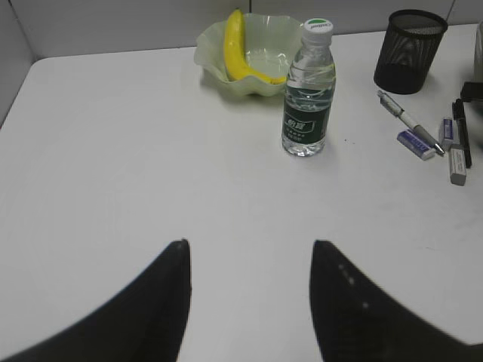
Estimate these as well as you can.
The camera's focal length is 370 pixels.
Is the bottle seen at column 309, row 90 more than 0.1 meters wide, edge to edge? nope
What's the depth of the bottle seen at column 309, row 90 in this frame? I'd say 41.9 centimeters.
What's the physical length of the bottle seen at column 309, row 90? Somewhere around 17.0 centimeters.
